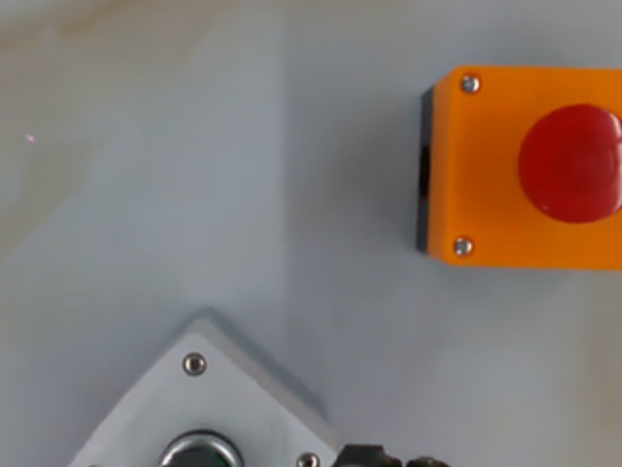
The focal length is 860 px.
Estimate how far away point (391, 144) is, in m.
0.372
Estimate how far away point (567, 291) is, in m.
0.376
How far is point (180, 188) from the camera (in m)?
0.371
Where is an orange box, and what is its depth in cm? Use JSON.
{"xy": [508, 180], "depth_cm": 30.8}
